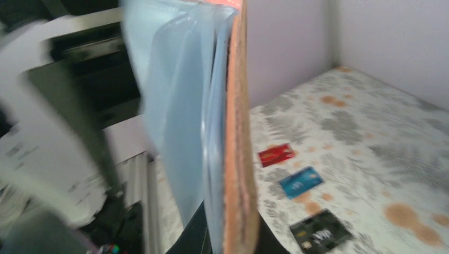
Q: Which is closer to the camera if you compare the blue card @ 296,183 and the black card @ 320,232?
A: black card
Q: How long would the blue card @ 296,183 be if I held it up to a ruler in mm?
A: 84
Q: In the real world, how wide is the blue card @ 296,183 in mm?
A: 45
